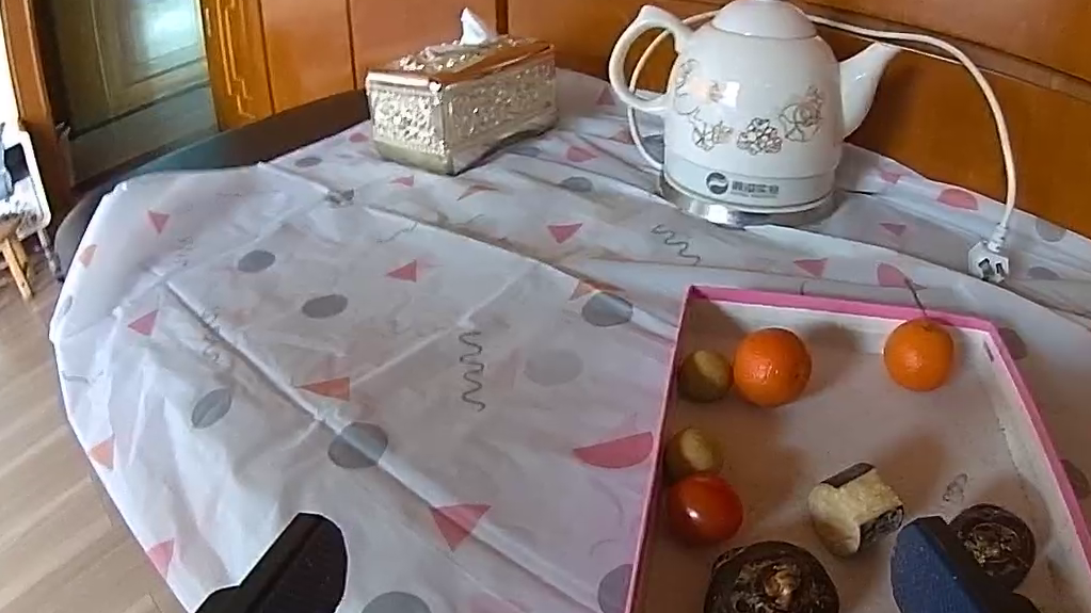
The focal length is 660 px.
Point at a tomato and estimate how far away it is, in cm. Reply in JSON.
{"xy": [703, 504], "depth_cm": 24.0}
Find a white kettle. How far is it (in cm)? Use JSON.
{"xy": [761, 105], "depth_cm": 44.6}
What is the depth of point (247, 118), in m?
2.045
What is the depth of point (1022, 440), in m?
0.281
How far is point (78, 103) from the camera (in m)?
2.639
